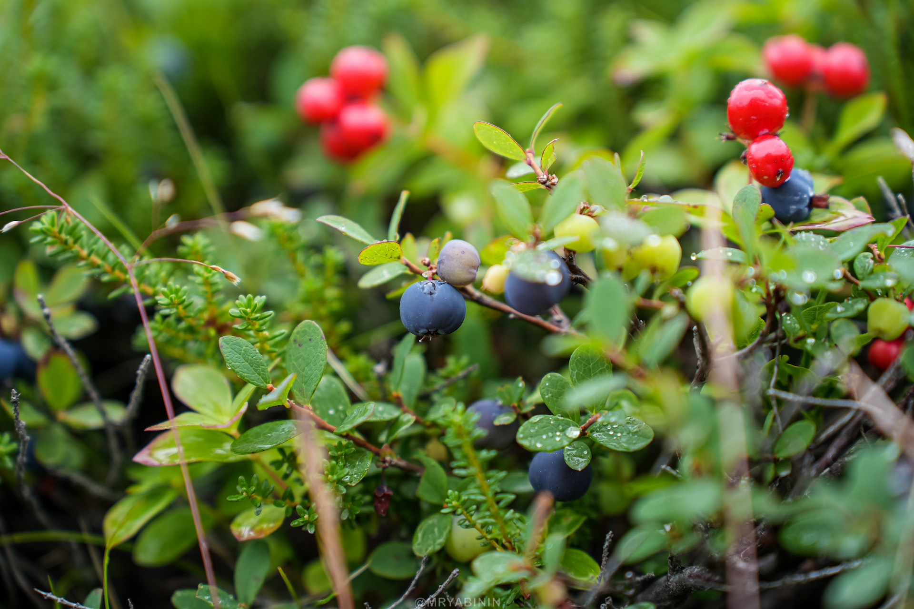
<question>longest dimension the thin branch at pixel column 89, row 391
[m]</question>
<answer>0.032 m</answer>
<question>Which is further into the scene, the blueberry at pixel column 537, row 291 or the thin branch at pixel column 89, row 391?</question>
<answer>The thin branch</answer>
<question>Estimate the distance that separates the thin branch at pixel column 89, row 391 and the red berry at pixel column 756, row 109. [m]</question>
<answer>0.113 m</answer>
